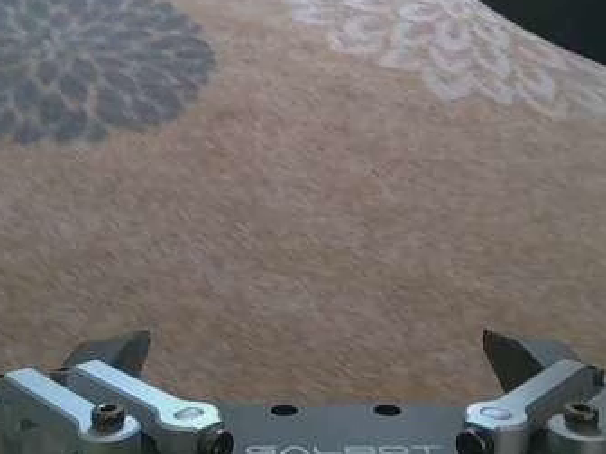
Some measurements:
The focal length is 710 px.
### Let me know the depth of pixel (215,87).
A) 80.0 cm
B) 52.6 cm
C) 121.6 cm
B

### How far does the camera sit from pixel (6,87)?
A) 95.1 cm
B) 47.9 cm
B

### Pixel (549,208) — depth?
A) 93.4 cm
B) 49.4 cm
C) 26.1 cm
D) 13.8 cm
B

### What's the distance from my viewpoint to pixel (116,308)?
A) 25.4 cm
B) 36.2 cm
B

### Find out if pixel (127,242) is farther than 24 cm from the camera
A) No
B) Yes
B

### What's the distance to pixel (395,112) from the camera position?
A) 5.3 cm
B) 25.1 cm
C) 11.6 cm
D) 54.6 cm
D

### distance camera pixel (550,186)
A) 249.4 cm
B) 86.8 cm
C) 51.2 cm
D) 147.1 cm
C

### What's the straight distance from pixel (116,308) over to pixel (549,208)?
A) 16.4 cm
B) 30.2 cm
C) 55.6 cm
B

